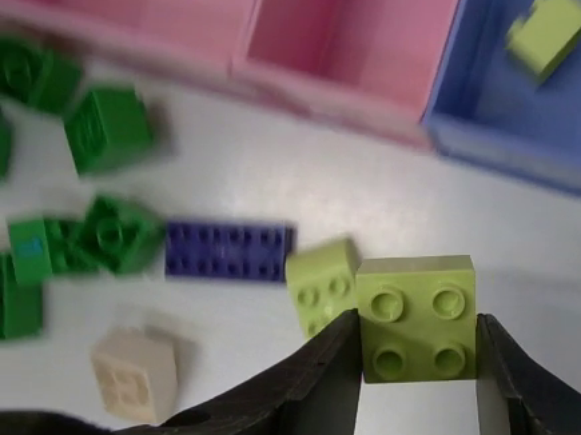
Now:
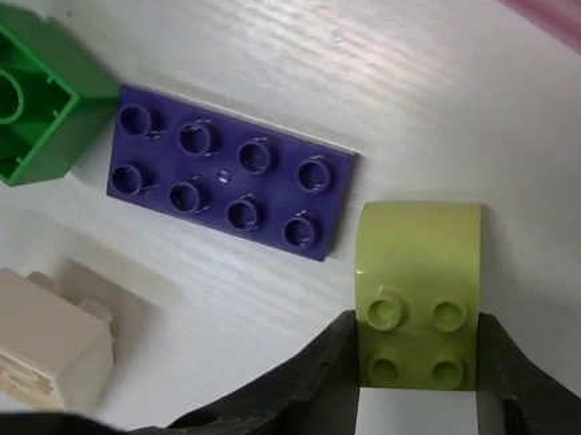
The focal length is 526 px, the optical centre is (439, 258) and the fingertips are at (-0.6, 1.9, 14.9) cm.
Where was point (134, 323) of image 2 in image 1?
[186, 354]
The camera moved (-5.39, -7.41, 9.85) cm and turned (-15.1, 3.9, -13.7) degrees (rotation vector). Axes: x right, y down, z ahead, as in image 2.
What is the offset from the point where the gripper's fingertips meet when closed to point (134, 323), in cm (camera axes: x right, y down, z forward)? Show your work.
Same point in image 1: (186, 354)
Lens distortion: small
With the camera's turn undone = (186, 354) rotated by (15.1, -3.9, 13.7) degrees = (140, 147)
Disparity in y = 147 − 323 = -176 px
Pixels from centre = 147 − 258 = -111 px
Depth = (focal length × move down − pixels from centre × move ahead) ÷ disparity = (526 × (-7.41) − (-111) × 9.85) ÷ (-176) = (-3897.66 − (-1093.35)) ÷ (-176) = -2804.31 ÷ (-176) = 15.9 cm
Right of the camera = (x − centre x) × depth ÷ focal length = (134 − 439) × 15.9 ÷ 526 = -9.2 cm
Down from the camera = (y − centre y) × depth ÷ focal length = (323 − 258) × 15.9 ÷ 526 = 2.0 cm
Offset = (right, down, depth) − fingertips = (-9.2, 2.0, 15.9) − (-0.6, 1.9, 14.9) = (-8.6, 0.1, 1.0) cm
Would the fingertips close on that exact spot? no
